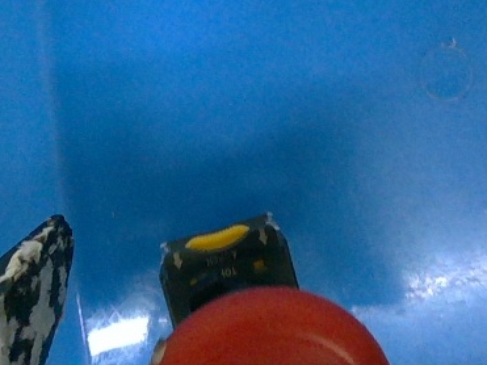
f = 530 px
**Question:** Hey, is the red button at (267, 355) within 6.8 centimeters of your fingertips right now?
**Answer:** yep

